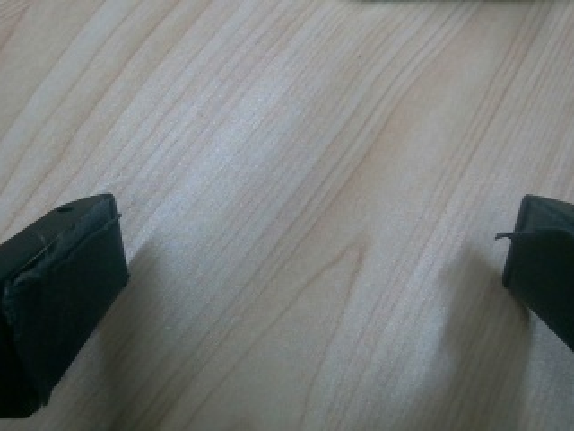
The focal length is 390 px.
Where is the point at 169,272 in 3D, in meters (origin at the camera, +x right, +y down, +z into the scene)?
(-0.029, 0.014, 0.096)

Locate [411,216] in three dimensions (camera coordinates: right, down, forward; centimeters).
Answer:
(3.3, 0.0, 10.3)

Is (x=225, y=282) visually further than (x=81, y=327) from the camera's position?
Yes

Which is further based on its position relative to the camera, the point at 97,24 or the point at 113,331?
the point at 97,24

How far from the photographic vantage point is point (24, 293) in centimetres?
5.8

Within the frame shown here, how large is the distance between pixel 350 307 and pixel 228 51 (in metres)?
0.087

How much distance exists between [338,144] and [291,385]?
0.211ft

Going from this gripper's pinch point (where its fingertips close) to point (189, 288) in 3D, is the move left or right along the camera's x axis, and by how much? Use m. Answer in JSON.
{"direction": "left", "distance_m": 0.033}

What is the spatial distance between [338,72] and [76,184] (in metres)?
0.083

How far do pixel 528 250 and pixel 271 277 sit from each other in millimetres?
56

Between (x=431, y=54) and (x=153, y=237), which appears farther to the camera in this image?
(x=431, y=54)

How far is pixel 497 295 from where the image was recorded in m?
0.095

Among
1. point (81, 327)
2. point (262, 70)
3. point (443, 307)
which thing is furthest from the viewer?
point (262, 70)

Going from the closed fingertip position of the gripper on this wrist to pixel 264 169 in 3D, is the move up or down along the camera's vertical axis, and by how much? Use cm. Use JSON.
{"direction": "up", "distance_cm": 2.0}

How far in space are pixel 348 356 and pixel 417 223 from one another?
1.51 inches

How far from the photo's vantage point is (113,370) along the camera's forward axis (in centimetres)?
8.7

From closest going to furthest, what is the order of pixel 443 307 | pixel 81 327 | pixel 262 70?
pixel 81 327, pixel 443 307, pixel 262 70

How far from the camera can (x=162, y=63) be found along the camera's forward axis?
12.1 centimetres

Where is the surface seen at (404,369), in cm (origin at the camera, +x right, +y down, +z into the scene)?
(2.7, 3.5, 8.9)

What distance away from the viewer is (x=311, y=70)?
0.121m

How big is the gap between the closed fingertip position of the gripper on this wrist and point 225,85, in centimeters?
5.5

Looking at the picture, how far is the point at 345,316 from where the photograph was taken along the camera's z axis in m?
0.093

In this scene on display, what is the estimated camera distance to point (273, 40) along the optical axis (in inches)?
4.94

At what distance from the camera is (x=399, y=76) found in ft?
0.395

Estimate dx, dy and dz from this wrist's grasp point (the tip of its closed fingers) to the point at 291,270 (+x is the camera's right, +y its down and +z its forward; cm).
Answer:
(-0.8, 0.6, -1.7)

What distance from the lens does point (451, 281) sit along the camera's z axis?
9.6cm
